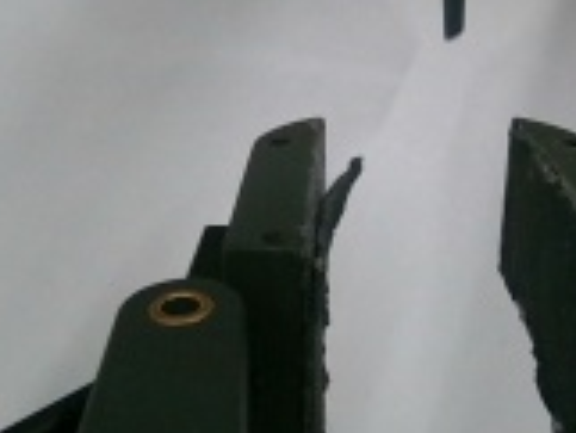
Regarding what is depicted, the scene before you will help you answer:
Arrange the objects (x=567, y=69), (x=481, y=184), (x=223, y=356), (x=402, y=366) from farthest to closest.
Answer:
(x=567, y=69), (x=481, y=184), (x=402, y=366), (x=223, y=356)

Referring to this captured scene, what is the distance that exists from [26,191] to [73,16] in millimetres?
60

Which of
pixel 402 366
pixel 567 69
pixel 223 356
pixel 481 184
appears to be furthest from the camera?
pixel 567 69

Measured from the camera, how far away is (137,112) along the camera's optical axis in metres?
0.214

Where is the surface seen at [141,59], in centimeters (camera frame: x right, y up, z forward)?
(-4.2, 4.5, 22.3)

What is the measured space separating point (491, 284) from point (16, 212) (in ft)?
0.393

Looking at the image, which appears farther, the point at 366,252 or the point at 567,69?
the point at 567,69

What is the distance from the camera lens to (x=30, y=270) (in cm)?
19.1

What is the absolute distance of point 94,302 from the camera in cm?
18.8

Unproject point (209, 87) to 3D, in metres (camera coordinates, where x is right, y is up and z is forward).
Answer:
(-0.022, 0.037, 0.220)

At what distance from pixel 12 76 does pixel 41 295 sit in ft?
0.218

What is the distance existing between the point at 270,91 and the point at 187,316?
15.6 cm

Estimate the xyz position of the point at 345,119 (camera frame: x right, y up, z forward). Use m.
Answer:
(0.016, 0.027, 0.218)

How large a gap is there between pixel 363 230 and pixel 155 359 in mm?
139

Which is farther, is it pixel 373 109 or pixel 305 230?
pixel 373 109

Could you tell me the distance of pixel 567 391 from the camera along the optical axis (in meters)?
0.082

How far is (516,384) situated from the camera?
184 millimetres

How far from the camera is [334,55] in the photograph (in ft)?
0.749

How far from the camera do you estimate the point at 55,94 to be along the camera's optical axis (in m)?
0.216

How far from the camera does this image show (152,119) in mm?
214

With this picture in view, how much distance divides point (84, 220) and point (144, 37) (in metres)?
0.061

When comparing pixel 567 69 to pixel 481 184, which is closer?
pixel 481 184

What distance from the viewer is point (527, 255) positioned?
0.094 metres
